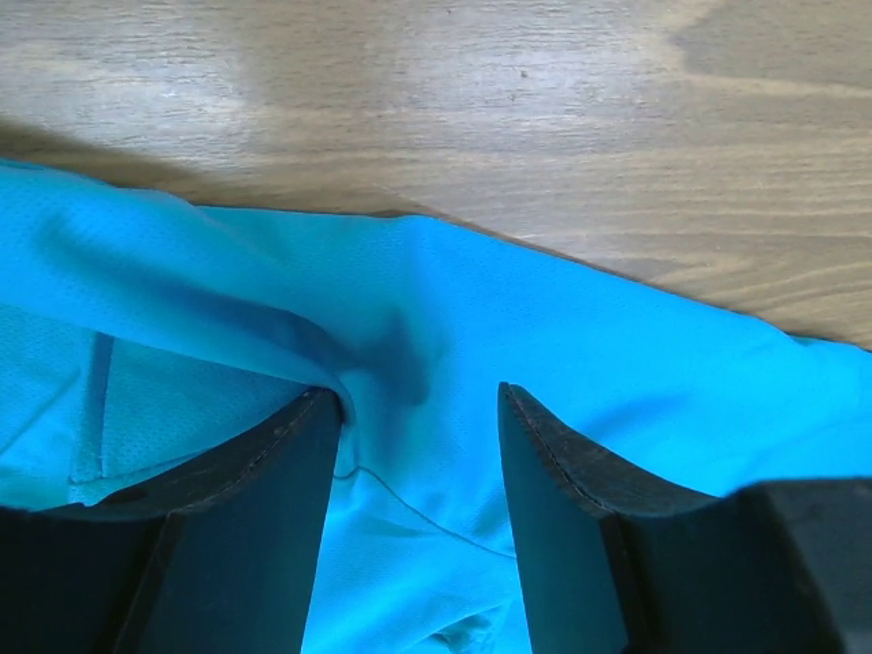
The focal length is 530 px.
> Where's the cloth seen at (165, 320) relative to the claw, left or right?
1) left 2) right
1
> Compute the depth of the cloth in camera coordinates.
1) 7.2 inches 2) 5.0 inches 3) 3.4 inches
2
